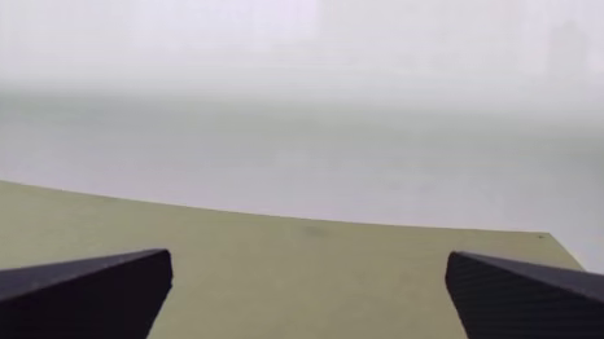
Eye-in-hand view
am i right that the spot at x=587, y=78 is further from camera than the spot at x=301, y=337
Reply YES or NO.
YES.
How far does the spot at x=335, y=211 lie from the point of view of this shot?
664 mm.
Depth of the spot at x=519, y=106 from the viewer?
594 mm.
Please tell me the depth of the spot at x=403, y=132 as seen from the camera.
624 mm.
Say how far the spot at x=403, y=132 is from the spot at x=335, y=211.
155 mm.
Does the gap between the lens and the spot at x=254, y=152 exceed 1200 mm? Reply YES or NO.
NO.
